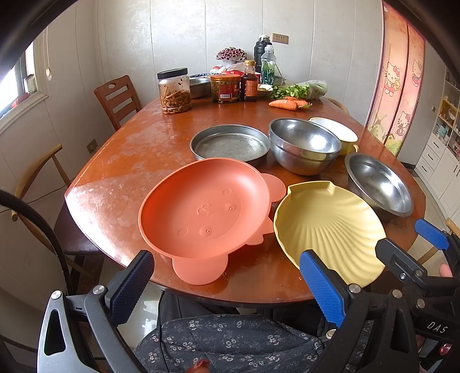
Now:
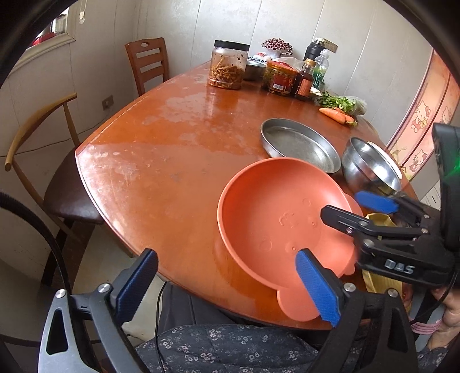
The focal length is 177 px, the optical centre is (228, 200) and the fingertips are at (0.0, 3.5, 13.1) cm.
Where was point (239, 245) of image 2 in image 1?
[157, 236]
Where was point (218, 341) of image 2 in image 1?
[196, 331]
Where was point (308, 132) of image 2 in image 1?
[242, 129]
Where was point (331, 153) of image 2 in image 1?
[265, 142]
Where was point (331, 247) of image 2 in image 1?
[245, 224]
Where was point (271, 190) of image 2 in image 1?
[191, 190]
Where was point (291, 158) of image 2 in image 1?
[209, 158]
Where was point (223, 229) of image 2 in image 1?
[141, 228]
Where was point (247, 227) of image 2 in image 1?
[167, 221]
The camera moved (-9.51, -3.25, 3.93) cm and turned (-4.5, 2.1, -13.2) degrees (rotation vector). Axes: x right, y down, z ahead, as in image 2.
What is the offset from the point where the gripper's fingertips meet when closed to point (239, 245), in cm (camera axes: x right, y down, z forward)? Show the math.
Same point in image 1: (157, 236)
Lens distortion: too large to triangulate
Depth by eye ~ 13.5 cm
Right of the camera = (x - centre x) * depth / focal length = (239 - 228) * 13.5 / 177 = 0.8 cm
Down from the camera = (y - centre y) * depth / focal length = (245 - 200) * 13.5 / 177 = 3.4 cm
Offset = (right, down, depth) - fingertips = (0.8, 3.4, 13.5) - (0.0, 3.5, 13.1) = (0.8, -0.1, 0.4) cm
Between the fingers? yes
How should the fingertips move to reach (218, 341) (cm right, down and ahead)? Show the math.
Same point in image 1: (196, 331)
Lens distortion: too large to triangulate
Depth by eye ~ 20.0 cm
Right of the camera ~ -1.6 cm
Down from the camera ~ 21.1 cm
Offset = (right, down, depth) - fingertips = (-1.6, 21.1, 20.0) - (0.0, 3.5, 13.1) = (-1.6, 17.6, 6.9) cm
Between the fingers? no
